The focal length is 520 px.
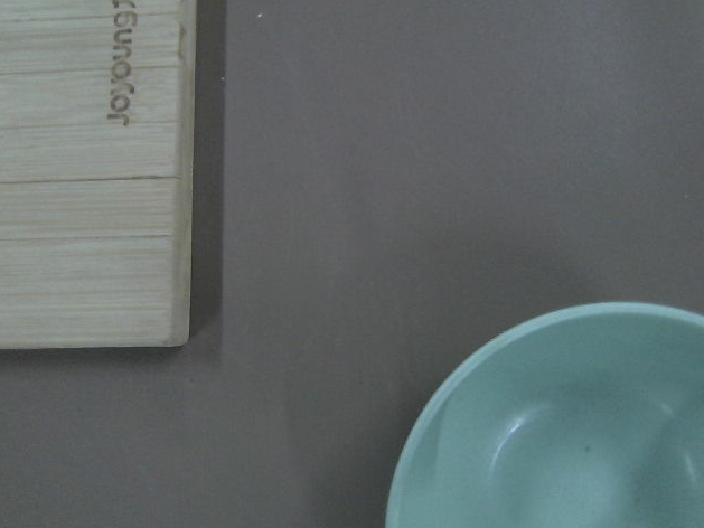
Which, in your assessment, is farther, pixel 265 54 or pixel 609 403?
pixel 265 54

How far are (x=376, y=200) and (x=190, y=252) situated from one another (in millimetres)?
77

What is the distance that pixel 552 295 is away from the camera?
0.672ft

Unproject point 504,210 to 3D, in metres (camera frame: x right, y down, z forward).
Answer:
(0.061, -0.021, 0.209)

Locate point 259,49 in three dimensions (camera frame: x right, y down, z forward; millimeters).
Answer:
(-39, -91, 222)

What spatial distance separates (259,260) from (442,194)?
79 mm

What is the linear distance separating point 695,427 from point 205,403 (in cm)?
18.3

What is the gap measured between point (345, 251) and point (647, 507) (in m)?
0.150

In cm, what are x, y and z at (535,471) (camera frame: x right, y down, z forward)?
(7.0, 7.9, 19.7)

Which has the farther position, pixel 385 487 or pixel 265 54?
pixel 265 54

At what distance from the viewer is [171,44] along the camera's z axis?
207mm

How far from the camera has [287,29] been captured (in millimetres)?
222

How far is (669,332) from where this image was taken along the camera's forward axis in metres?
0.157

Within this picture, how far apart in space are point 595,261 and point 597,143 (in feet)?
0.158

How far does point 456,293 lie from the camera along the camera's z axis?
206 millimetres

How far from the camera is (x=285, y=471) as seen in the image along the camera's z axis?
7.92 inches

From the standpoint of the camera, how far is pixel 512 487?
7.71 inches

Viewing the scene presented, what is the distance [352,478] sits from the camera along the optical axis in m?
0.200

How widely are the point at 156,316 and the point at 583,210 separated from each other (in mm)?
171

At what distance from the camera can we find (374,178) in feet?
0.699
